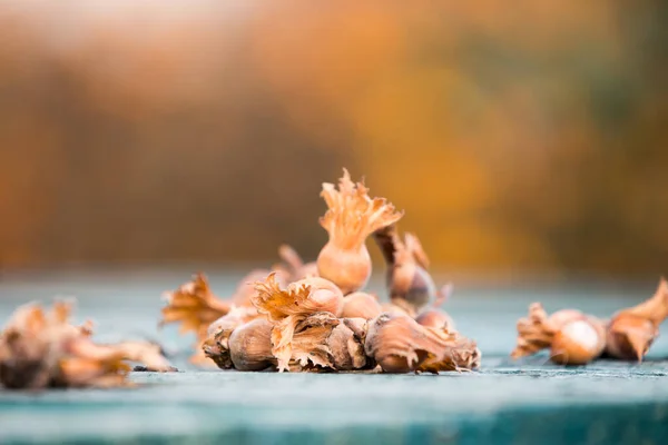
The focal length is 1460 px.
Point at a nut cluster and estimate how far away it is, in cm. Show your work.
Location: (330, 304)
Edge pixels: (163, 319), (448, 293)
Size in the image = sqrt((448 - 163)^2 + (319 - 293)^2) = 286 px
Real size ≈ 10.2 cm
Depth = focal length * real size / size in the image = 1460 * 10.2 / 286 = 52.1 cm
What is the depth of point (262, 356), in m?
0.515
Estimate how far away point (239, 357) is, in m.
0.519
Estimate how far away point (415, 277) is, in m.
0.583
